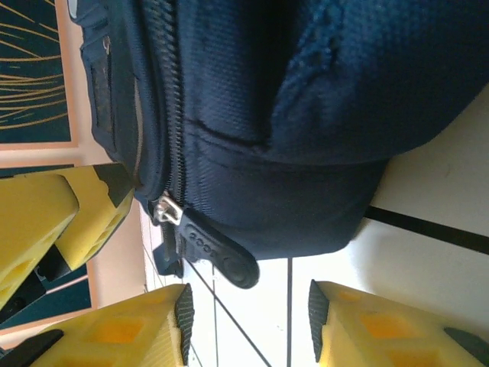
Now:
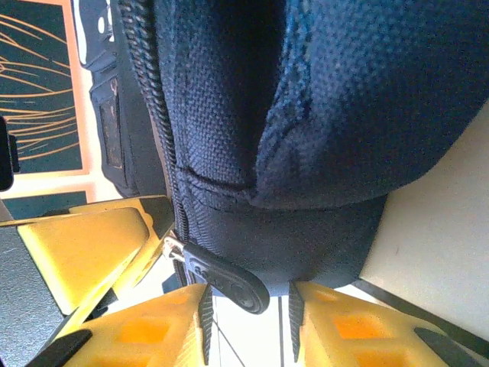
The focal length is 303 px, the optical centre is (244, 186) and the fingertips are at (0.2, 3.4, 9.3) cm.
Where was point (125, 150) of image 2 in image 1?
[115, 112]
